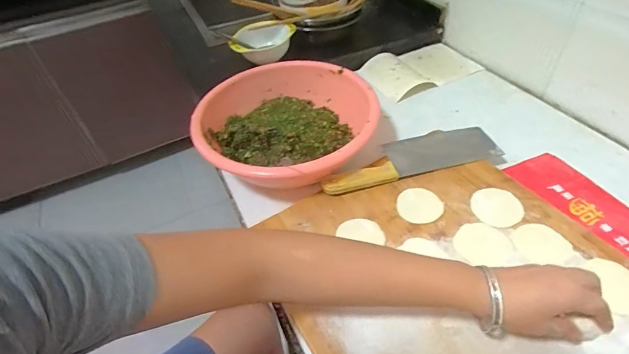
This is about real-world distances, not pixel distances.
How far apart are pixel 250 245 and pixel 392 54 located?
658 millimetres

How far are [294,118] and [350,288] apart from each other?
0.352 m

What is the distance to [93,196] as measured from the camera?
1363 mm

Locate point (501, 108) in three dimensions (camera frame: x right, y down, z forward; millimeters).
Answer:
(343, -125, 669)

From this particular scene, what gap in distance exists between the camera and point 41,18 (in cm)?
130.9

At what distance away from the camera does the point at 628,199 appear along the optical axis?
0.525 meters

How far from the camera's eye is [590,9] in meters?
0.581

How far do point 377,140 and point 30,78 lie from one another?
1.325 m

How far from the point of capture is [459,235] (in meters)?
0.473

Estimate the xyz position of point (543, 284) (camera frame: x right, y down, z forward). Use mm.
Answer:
(202, 95, 321)

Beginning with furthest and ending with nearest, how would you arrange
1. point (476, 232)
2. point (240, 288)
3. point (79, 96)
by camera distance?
point (79, 96) > point (476, 232) > point (240, 288)

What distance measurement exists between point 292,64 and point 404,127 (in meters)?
0.243

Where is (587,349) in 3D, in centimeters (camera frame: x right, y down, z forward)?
(27.6, 17.5, 36.9)

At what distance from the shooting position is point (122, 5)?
4.066ft

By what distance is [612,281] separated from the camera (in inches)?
16.11

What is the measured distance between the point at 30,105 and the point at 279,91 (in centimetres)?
115.1

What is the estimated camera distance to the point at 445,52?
0.836 meters

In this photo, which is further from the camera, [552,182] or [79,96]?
[79,96]

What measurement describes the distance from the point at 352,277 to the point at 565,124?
0.515 m

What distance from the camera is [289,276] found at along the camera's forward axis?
1.093ft

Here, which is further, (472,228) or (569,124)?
(569,124)

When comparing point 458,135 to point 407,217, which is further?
point 458,135

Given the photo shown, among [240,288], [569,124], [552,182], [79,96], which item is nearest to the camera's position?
[240,288]
